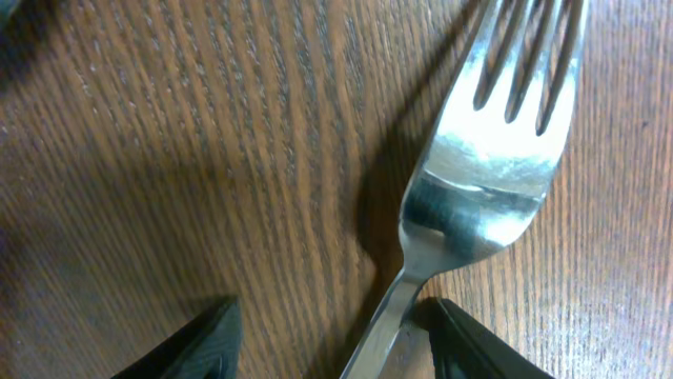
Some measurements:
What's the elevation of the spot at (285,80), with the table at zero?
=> Its height is 0.000 m.
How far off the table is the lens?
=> It's 0.080 m up.
